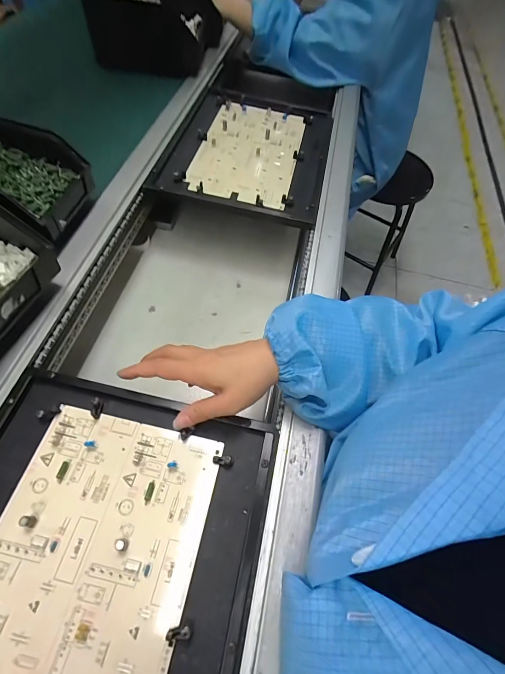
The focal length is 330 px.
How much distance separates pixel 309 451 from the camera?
0.335 metres

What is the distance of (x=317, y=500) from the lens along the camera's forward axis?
1.027ft

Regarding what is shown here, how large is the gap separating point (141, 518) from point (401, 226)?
1.314 meters

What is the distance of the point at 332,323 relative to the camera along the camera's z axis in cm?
32.0

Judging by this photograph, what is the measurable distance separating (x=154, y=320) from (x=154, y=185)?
0.682 ft

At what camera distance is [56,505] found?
29.8cm

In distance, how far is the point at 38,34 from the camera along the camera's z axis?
66.6 centimetres

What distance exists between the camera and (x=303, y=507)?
309 millimetres

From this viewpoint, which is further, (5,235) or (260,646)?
(5,235)

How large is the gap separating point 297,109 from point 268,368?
57.8 centimetres

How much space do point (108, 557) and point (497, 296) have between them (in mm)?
406

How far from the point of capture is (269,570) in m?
0.282

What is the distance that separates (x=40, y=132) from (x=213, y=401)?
0.406 meters

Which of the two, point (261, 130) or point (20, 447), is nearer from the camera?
point (20, 447)

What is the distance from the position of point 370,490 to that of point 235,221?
436 mm

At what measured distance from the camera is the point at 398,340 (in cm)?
34.0

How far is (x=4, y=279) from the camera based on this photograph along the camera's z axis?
1.137ft

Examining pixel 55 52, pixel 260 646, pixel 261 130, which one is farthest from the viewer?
pixel 55 52

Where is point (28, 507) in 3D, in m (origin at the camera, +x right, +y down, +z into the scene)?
(-0.198, 0.151, 0.294)

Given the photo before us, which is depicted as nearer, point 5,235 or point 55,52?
point 5,235

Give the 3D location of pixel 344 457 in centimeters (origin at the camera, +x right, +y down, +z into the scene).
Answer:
(6.9, 9.0, 24.9)

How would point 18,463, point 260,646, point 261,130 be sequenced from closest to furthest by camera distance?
point 260,646, point 18,463, point 261,130

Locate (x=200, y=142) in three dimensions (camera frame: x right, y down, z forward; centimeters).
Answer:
(-9.0, -33.8, 57.8)
